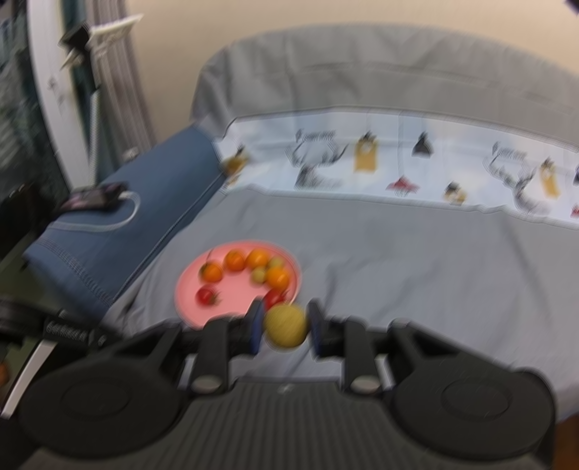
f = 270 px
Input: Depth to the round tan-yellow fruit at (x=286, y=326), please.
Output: approximately 4.7 inches
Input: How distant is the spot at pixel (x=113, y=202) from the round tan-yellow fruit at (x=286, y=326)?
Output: approximately 16.4 inches
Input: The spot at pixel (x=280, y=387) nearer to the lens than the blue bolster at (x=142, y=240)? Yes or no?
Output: yes
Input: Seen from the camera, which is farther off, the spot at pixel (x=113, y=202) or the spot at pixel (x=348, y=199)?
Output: the spot at pixel (x=348, y=199)
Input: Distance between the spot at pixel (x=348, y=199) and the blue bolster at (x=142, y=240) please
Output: approximately 17.9 inches
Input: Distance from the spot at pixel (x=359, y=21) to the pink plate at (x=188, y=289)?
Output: approximately 33.8 inches
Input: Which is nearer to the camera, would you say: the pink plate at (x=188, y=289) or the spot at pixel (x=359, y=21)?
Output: the pink plate at (x=188, y=289)
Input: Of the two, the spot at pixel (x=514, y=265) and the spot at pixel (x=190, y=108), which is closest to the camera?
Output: the spot at pixel (x=514, y=265)
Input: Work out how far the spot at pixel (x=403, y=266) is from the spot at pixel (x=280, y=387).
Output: approximately 16.7 inches
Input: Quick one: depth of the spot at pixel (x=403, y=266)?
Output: approximately 17.0 inches
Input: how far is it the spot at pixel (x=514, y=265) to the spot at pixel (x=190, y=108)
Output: approximately 46.5 inches
